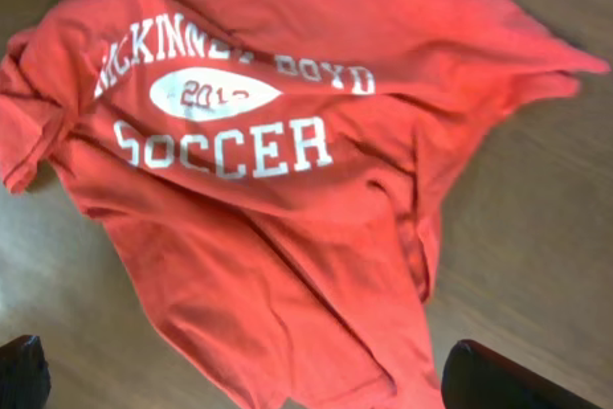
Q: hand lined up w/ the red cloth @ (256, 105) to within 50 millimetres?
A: yes
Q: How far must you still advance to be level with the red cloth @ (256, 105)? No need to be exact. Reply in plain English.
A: Ignoring sideways offset, the red cloth @ (256, 105) is ahead of the fingertips along the approach axis by 367 millimetres.
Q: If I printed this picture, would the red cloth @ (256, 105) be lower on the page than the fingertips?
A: No.
